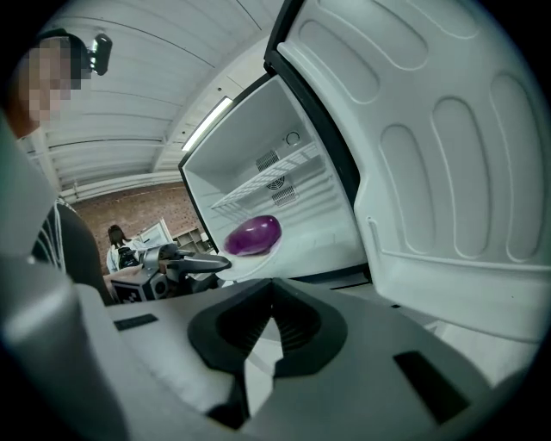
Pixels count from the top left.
Checking: how far is the eggplant from my camera right now?
The estimated depth of the eggplant from the camera is 18.1 cm.

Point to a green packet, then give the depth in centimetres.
I can't tell, because I don't see any green packet.

